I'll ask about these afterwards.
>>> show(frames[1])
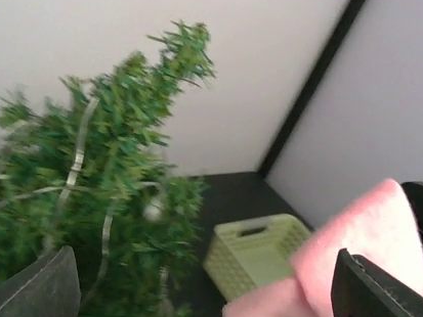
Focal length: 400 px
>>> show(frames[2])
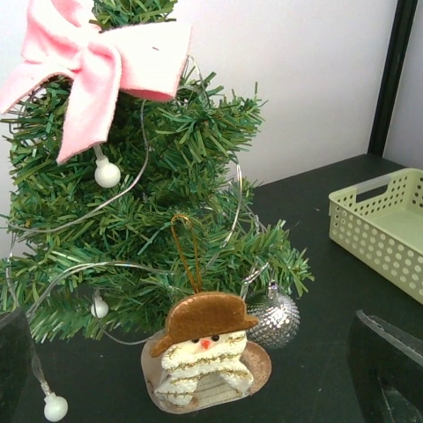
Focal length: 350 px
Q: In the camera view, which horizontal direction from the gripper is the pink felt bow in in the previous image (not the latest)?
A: right
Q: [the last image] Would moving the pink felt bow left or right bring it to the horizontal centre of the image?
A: right
